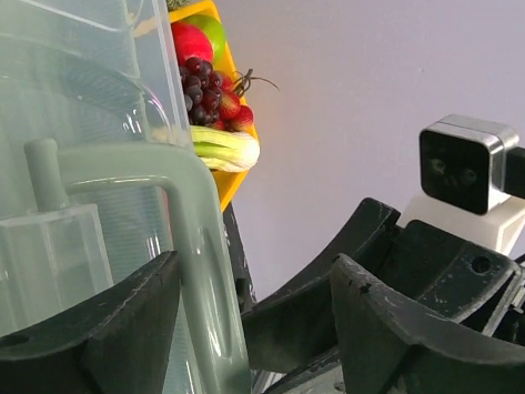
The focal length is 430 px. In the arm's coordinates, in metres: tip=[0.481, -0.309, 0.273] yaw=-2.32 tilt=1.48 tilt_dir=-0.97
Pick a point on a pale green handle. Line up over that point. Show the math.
Pale green handle: pixel (86, 168)
Going straight down, the gripper lands at: (219, 266)
Error right in the picture ≈ -0.048 m
Error up in the picture ≈ 0.019 m
Picture right, in the arm's axes = (cos(yaw), sin(yaw)) = (cos(-2.32), sin(-2.32)) = (-0.681, -0.732)
Picture up, in the arm's axes = (-sin(yaw), cos(yaw)) = (0.732, -0.681)
Move = error right × picture right + error up × picture up = -0.048 × (-0.681, -0.732) + 0.019 × (0.732, -0.681) = (0.047, 0.022) m
Target = tip + move = (0.481, -0.309) + (0.047, 0.022) = (0.528, -0.287) m
Distance to move = √(0.047² + 0.022²) = 0.052 m
Lined up to begin with (within 0.02 m)? 0.052 ≥ 0.02, so no
